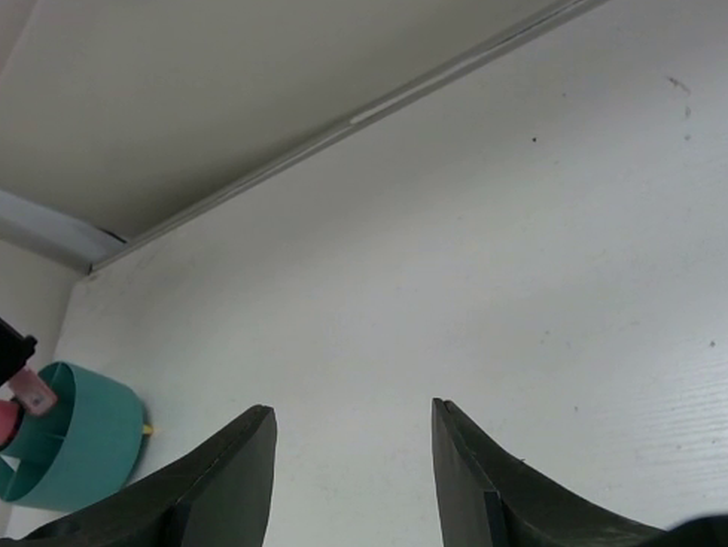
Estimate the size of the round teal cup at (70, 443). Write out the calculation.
True size: about 13.7 cm
Endpoints: (39, 507), (104, 377)
Size in the image = sqrt((104 - 39)^2 + (507 - 377)^2) = 145 px
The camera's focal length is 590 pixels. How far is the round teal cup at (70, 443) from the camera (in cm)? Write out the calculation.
Depth = focal length * true size / size in the image = 590 * 13.7 / 145 = 55.7 cm
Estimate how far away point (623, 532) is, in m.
0.067
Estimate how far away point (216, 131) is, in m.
0.702
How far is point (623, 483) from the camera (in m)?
0.341
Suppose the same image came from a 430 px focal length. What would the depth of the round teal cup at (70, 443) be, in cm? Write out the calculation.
Depth = focal length * true size / size in the image = 430 * 13.7 / 145 = 40.6 cm
